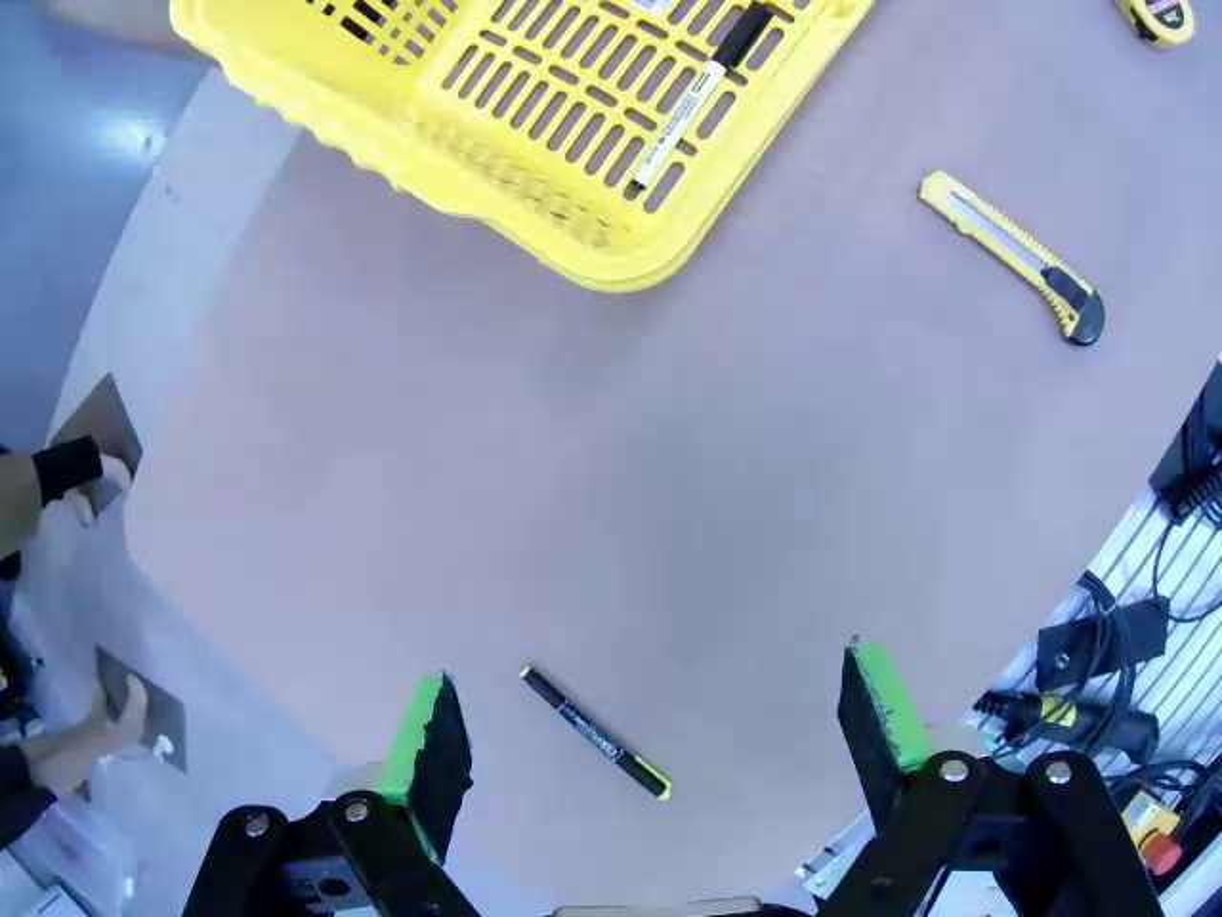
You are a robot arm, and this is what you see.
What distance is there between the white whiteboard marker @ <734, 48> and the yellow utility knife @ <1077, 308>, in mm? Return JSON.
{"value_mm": 253}
